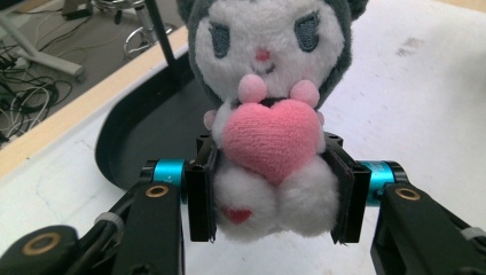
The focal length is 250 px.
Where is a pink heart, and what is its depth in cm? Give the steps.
Location: (271, 134)
Endpoints: (252, 170), (292, 100)
Apparent span = √((292 − 252)² + (170 − 100)²) = 81 px
Actual span ≈ 2.1 cm
Distance = focal length × actual span / apparent span = 250 × 2.1 / 81 = 6.5 cm
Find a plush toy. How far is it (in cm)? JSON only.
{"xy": [271, 45], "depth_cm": 6.5}
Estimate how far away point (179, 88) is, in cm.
35.1
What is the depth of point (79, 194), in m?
0.274
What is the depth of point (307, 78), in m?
0.069
